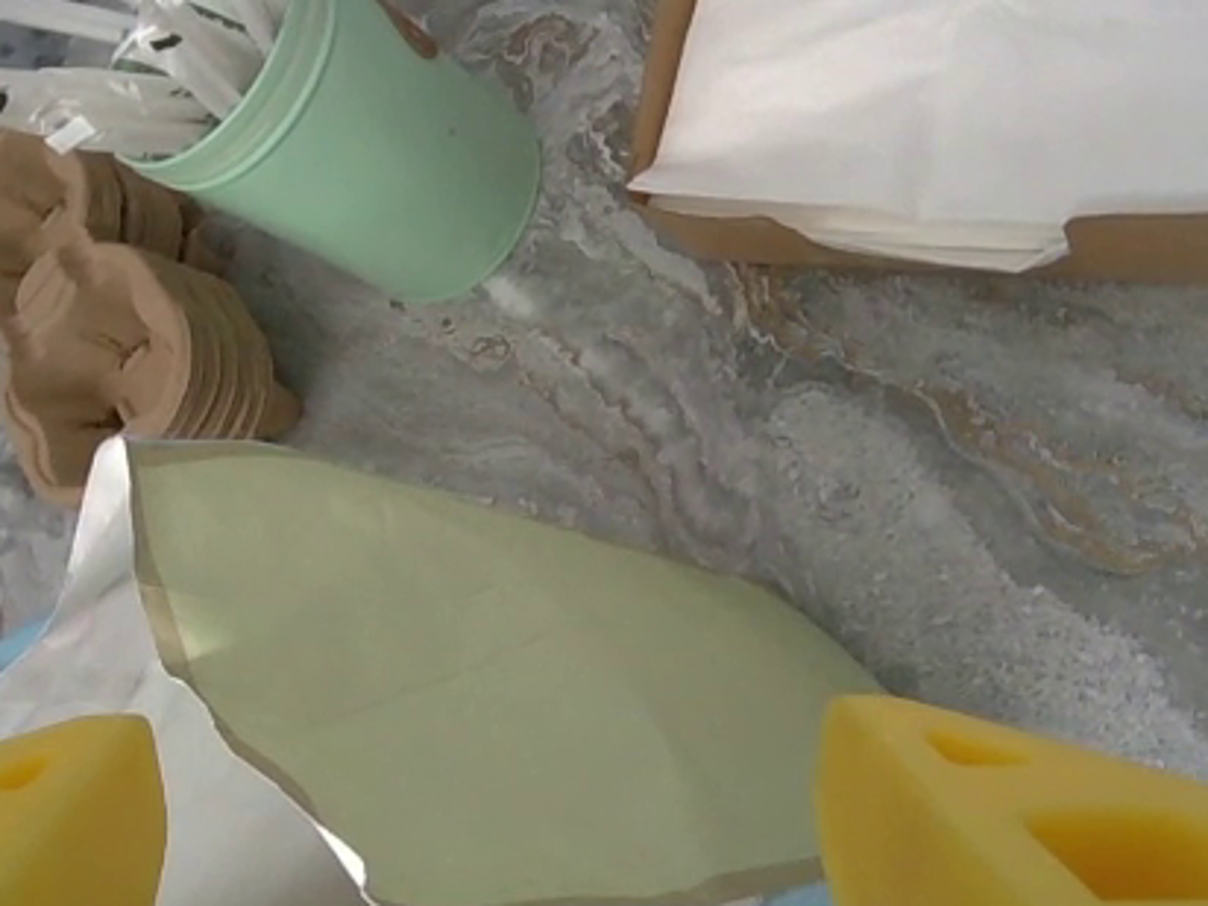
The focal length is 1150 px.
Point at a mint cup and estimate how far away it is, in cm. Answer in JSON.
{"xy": [367, 148], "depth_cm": 43.4}
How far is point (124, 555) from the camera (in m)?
0.185
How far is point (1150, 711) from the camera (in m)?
0.316
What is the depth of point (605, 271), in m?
0.475
